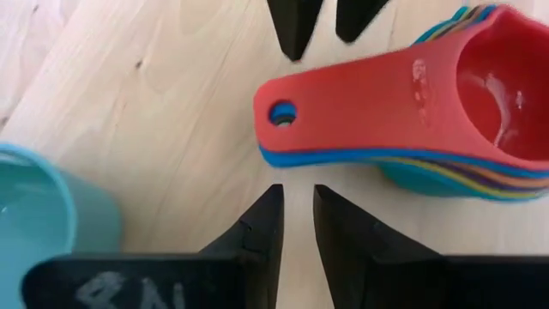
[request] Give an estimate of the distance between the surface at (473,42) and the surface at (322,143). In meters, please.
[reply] About 0.076 m.
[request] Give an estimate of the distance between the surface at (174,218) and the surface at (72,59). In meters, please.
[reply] About 0.114 m.
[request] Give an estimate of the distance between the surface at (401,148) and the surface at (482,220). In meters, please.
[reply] About 0.114 m.
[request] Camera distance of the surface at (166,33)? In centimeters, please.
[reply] About 17.3 cm.
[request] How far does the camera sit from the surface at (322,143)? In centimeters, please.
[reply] About 10.4 cm.
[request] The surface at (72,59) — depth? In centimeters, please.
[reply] About 16.3 cm.
